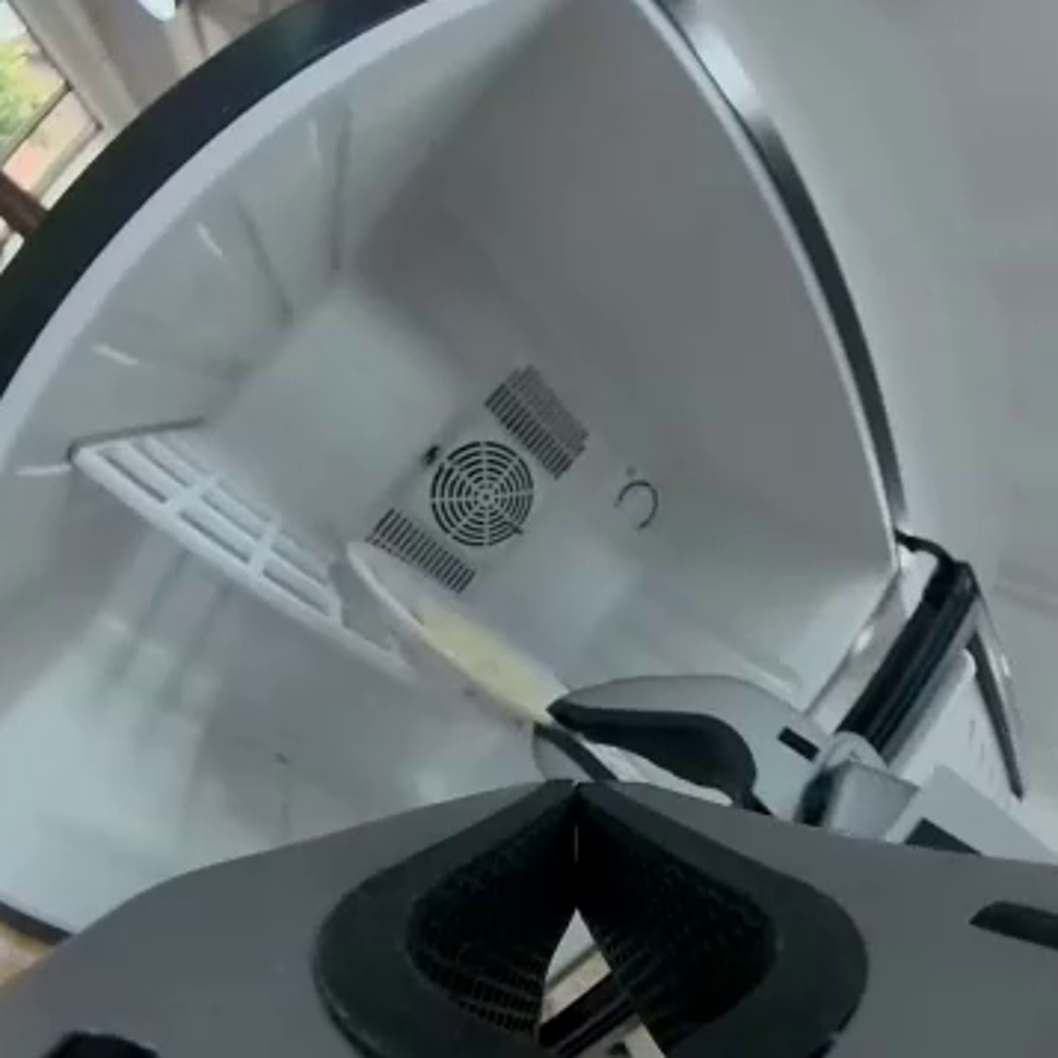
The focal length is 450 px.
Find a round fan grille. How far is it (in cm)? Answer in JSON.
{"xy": [484, 484], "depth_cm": 32.6}
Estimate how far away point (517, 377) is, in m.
0.321
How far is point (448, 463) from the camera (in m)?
0.314
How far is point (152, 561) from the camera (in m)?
0.237
